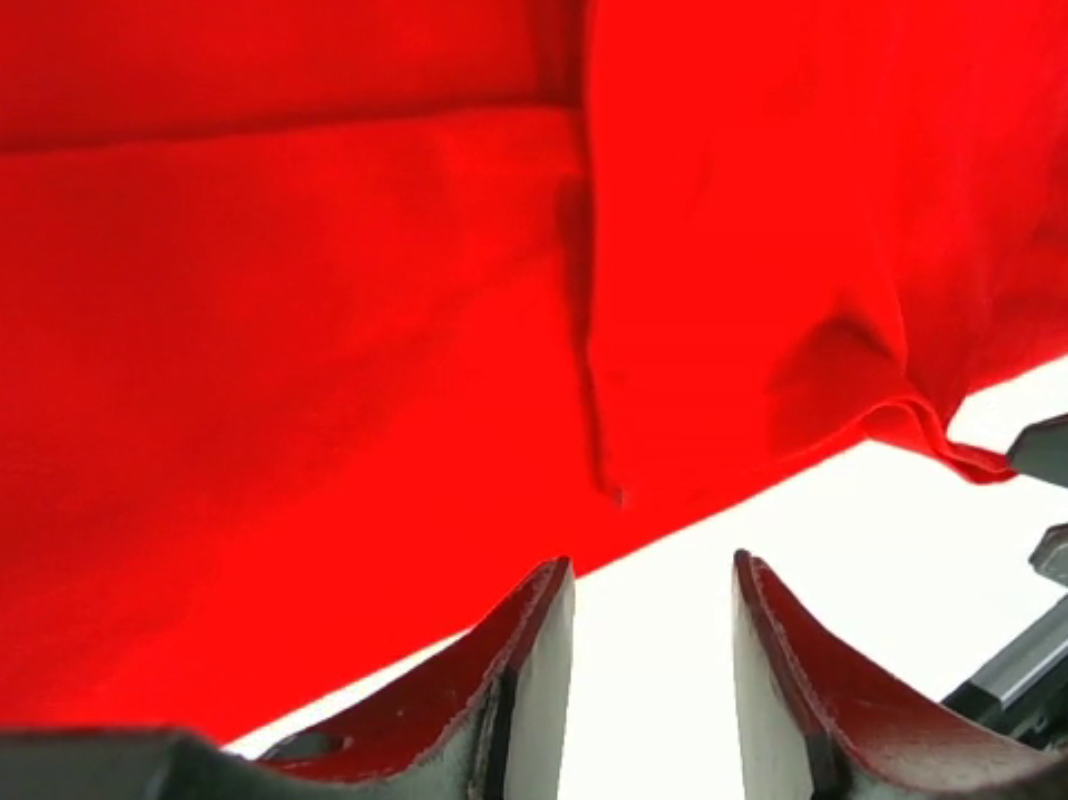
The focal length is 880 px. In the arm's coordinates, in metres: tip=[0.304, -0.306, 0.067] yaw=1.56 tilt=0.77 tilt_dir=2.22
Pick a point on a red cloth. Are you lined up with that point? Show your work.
Red cloth: at (377, 326)
Going straight down, the gripper lands at: (500, 467)
Offset right in the image ≈ -0.022 m
Offset up in the image ≈ 0.036 m
Image right, in the arm's axes = (cos(yaw), sin(yaw)) = (cos(1.56), sin(1.56)) = (0.011, 1.000)
Image up, in the arm's axes = (-sin(yaw), cos(yaw)) = (-1.000, 0.011)
Move = offset right * image right + offset up * image up = -0.022 * (0.011, 1.000) + 0.036 * (-1.000, 0.011) = (-0.036, -0.022) m
Target = tip + move = (0.304, -0.306) + (-0.036, -0.022) = (0.268, -0.328) m
Length of the move = sqrt((-0.036)^2 + (-0.022)^2) = 0.042 m
Lined up (within 0.02 m)? 0.042 >= 0.02, so no
